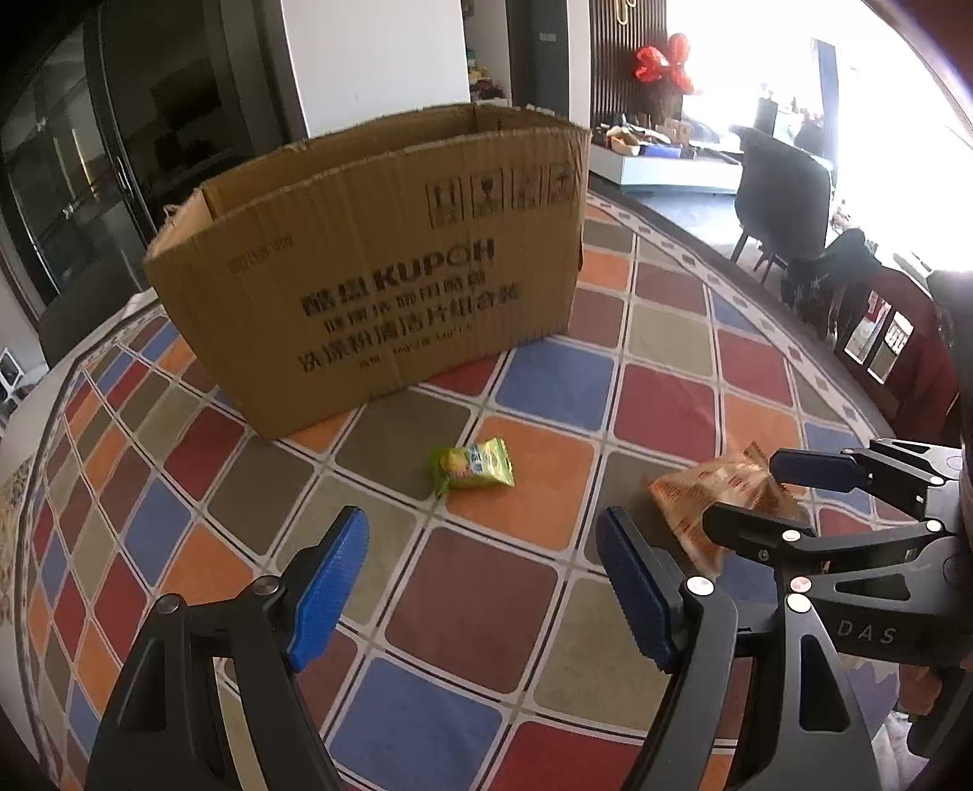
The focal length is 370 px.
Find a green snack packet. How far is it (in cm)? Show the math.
Pixel: (478, 465)
Endpoints: (432, 471), (510, 461)
Span in the image = sqrt((510 - 432)^2 + (471 - 461)^2) = 79 px
Physical span: about 4.2 cm
Depth = focal length * physical span / span in the image = 370 * 4.2 / 79 = 19.7 cm
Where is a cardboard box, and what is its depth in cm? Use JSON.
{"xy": [339, 270], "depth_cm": 15.6}
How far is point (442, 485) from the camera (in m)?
0.189
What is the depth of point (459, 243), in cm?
17.2
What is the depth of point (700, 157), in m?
1.871
